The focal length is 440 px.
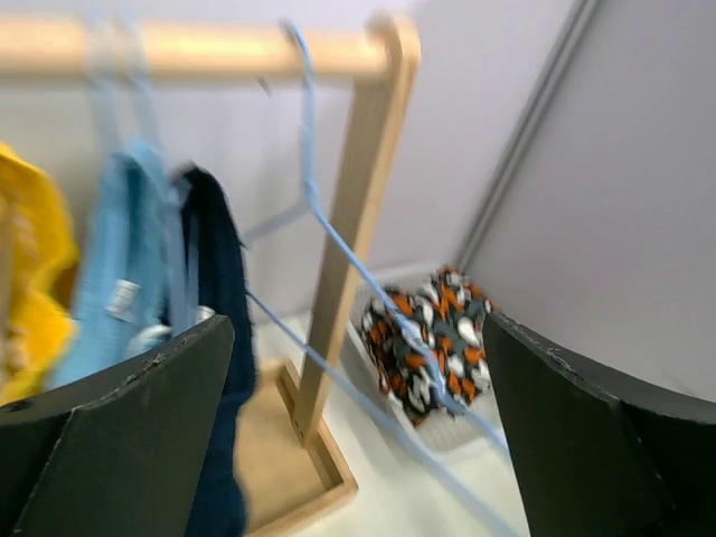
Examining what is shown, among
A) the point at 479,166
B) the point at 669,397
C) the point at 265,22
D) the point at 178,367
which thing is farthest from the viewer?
the point at 479,166

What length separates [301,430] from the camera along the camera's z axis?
2.137ft

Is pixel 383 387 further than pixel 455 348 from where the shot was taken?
No

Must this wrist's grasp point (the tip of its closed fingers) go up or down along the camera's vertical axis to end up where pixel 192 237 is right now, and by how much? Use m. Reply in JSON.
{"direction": "up", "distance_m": 0.047}

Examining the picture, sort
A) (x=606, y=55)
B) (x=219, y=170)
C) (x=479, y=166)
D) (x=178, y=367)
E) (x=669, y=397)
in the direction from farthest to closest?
(x=479, y=166)
(x=606, y=55)
(x=219, y=170)
(x=178, y=367)
(x=669, y=397)

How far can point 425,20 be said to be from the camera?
0.58m

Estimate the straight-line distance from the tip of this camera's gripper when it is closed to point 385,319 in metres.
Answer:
0.57

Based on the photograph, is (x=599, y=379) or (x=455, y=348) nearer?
(x=599, y=379)

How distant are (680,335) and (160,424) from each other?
2.626 ft

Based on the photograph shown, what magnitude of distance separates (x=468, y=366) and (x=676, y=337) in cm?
32.8

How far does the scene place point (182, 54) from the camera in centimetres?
22.5

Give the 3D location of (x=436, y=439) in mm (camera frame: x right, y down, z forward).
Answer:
(123, 274, 716)

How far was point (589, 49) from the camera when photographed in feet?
2.30

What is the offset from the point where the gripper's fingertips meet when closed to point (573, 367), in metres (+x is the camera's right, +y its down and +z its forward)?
(0.048, 0.003, -0.054)

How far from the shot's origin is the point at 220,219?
1.243 feet

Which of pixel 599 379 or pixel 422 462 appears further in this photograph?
pixel 422 462

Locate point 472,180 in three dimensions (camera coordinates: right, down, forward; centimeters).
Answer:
(22.0, -18.2, 86.8)

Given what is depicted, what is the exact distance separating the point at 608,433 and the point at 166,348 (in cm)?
9.9

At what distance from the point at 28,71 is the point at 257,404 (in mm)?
587

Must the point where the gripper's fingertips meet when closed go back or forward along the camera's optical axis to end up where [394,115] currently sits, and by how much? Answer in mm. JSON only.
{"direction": "forward", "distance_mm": 158}

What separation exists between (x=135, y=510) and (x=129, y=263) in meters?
0.33

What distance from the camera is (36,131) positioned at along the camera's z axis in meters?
0.43

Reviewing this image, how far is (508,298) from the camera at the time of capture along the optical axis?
0.96m

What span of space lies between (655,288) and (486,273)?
14.16 inches

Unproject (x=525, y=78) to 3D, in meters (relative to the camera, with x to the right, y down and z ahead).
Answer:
(0.280, -0.331, 0.744)

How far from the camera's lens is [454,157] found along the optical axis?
0.79 meters

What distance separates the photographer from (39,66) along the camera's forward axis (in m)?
0.20
